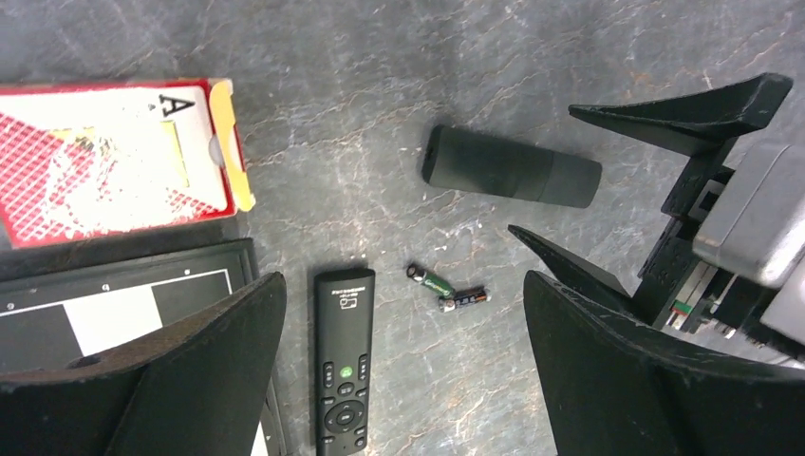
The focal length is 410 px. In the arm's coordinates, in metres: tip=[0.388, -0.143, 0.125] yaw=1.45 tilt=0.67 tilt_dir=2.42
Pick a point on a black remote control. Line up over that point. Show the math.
Black remote control: pixel (345, 287)
Where the gripper would land: (328, 202)
Gap right in the image ≈ 0.003 m
Gap up in the image ≈ -0.052 m
Image right, in the arm's axes = (cos(yaw), sin(yaw)) = (cos(1.45), sin(1.45)) = (0.121, 0.993)
Image up, in the arm's axes = (-sin(yaw), cos(yaw)) = (-0.993, 0.121)
Move = gap right × image right + gap up × image up = 0.003 × (0.121, 0.993) + (-0.052) × (-0.993, 0.121) = (0.052, -0.003) m
Goal = tip + move = (0.388, -0.143) + (0.052, -0.003) = (0.440, -0.146) m
Length of the move = √(0.052² + (-0.003)²) = 0.052 m
Lined up already (within 0.02 m)? 0.052 ≥ 0.02, so no
